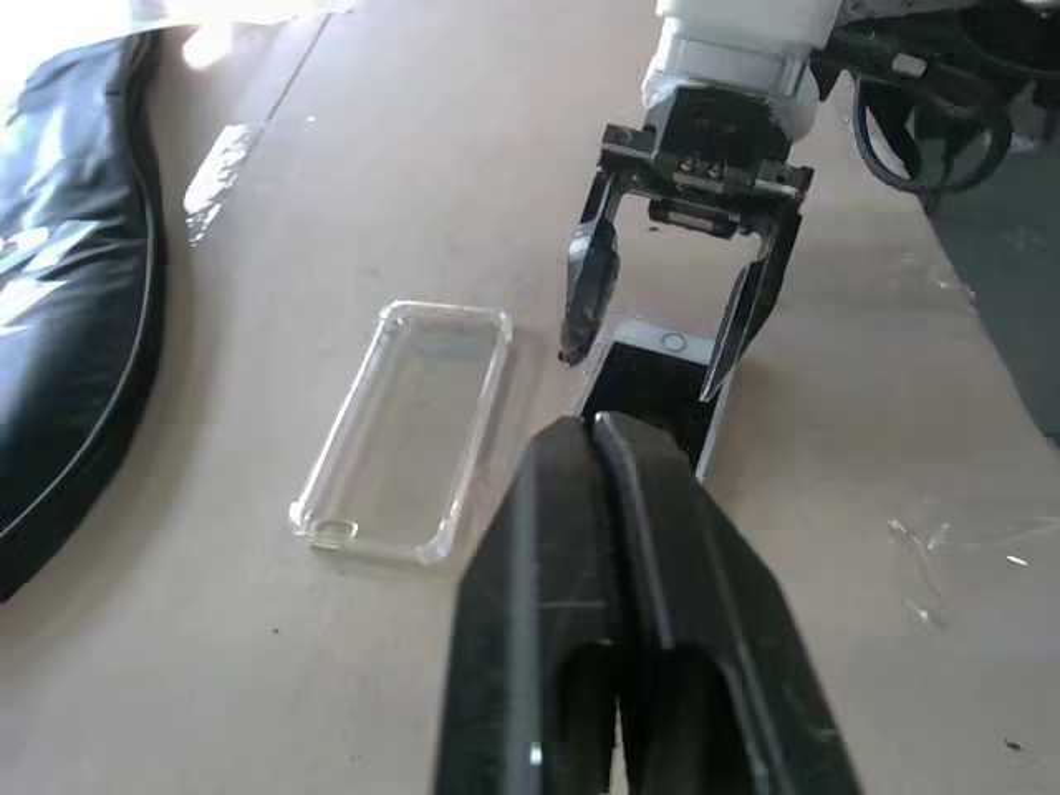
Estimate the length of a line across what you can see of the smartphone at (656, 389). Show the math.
Actual size ≈ 5.6 cm
Edge pixels: (599, 366), (720, 416)
Size in pixels = √((720 − 599)² + (416 − 366)²) = 131 px
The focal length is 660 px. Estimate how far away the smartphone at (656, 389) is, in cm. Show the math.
Depth = focal length × actual size / size in pixels = 660 × 5.6 / 131 = 28.2 cm
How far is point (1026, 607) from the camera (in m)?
0.21
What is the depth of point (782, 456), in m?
0.26
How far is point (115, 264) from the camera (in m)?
0.32
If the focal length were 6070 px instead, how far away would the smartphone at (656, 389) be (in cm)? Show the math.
Depth = focal length × actual size / size in pixels = 6070 × 5.6 / 131 = 259.5 cm
